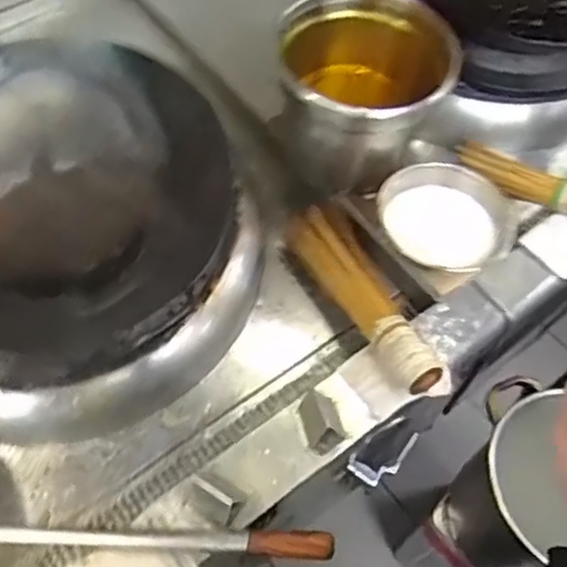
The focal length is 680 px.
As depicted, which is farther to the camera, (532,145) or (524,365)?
(524,365)

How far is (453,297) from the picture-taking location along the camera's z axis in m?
0.92

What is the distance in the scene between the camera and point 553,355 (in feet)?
5.70

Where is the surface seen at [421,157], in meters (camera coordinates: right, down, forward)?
(0.232, -0.214, 1.135)

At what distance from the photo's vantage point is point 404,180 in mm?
937

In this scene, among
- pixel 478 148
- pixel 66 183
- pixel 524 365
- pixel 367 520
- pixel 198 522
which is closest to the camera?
pixel 198 522

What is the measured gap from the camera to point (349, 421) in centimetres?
82.2

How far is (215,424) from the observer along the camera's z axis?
882mm

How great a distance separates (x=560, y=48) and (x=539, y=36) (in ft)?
0.11

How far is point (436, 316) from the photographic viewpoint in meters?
0.91

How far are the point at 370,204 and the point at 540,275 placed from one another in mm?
256

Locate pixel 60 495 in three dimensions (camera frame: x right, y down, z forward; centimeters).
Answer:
(-26.8, 25.3, 82.8)

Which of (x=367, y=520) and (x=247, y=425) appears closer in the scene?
(x=247, y=425)

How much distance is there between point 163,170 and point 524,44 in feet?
1.92

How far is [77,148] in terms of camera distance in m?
0.91

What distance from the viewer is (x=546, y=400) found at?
1030 mm

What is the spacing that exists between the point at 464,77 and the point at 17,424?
80.7 cm

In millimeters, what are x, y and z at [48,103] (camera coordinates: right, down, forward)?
(-327, -251, 919)

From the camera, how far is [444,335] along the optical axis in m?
0.88

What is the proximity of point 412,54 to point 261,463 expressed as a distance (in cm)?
58.3

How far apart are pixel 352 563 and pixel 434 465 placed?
11.11 inches

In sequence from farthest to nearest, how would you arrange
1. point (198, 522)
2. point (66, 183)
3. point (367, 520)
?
point (367, 520) → point (66, 183) → point (198, 522)
